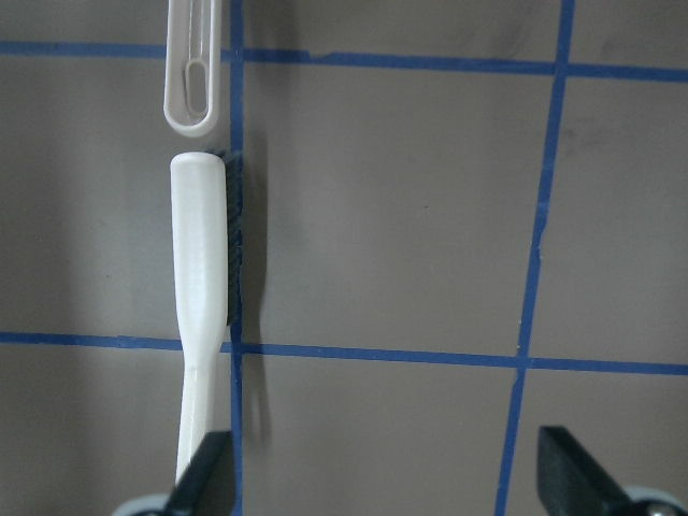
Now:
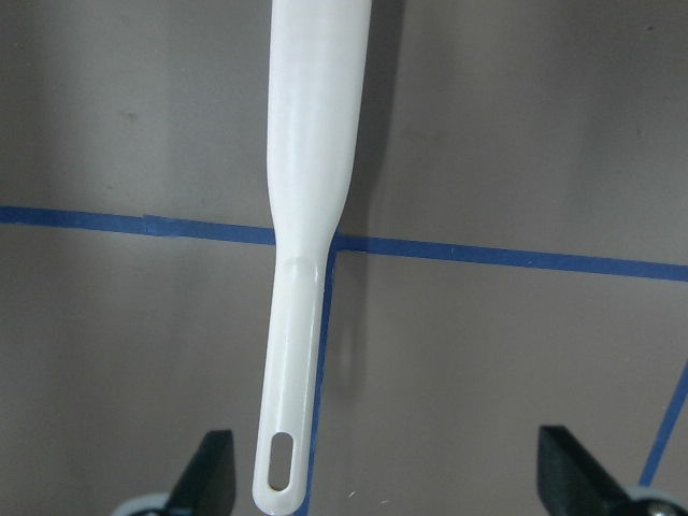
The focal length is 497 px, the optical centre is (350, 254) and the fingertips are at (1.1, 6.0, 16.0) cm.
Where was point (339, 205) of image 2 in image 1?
[220, 334]
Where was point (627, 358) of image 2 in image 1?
[460, 424]
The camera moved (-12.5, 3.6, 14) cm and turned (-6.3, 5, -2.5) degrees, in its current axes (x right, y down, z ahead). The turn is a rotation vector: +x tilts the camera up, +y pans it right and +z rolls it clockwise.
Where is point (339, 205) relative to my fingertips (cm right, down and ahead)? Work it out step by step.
In image 1: (220, 334)
Lens distortion: small
With the camera's turn undone = (220, 334) rotated by (6.3, -5, 2.5) degrees = (172, 273)
Shift in x = 172 - 339 = -167 px
Pixels from centre = 172 - 350 = -178 px
Depth = (focal length · move right - pixels from centre · move ahead) / shift = (497 · (-12.5) - (-178) · 14) / (-167) = (-6212.5 - (-2492)) / (-167) = -3720.5 / (-167) = 22.3 cm
Right of the camera = (x - centre x) · depth / focal length = (339 - 350) · 22.3 / 497 = -0.5 cm
Down from the camera = (y - centre y) · depth / focal length = (205 - 254) · 22.3 / 497 = -2.2 cm
Offset = (right, down, depth) - fingertips = (-0.5, -2.2, 22.3) - (1.1, 6.0, 16.0) = (-1.6, -8.2, 6.3) cm
Would the fingertips close on that exact spot? no
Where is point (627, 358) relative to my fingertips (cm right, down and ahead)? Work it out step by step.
In image 1: (460, 424)
Lens distortion: small
With the camera's turn undone = (460, 424) rotated by (6.3, -5, 2.5) degrees = (407, 366)
Shift in x = 407 - 627 = -220 px
Pixels from centre = 407 - 350 = 57 px
Depth = (focal length · move right - pixels from centre · move ahead) / shift = (497 · (-12.5) - 57 · 14) / (-220) = (-6212.5 - 798) / (-220) = -7010.5 / (-220) = 31.9 cm
Right of the camera = (x - centre x) · depth / focal length = (627 - 350) · 31.9 / 497 = 17.8 cm
Down from the camera = (y - centre y) · depth / focal length = (358 - 254) · 31.9 / 497 = 6.7 cm
Offset = (right, down, depth) - fingertips = (17.8, 6.7, 31.9) - (1.1, 6.0, 16.0) = (16.7, 0.7, 15.9) cm
Would the fingertips close on that exact spot? no
